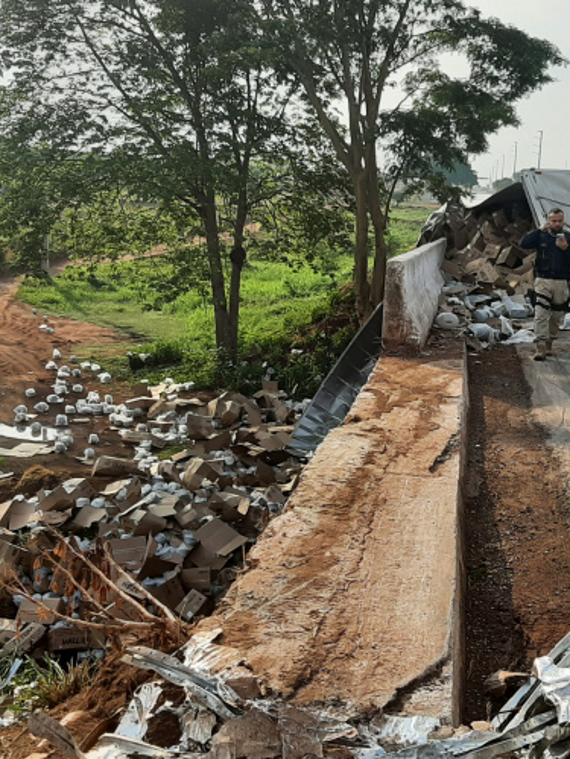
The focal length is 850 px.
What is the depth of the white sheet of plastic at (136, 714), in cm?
296.5
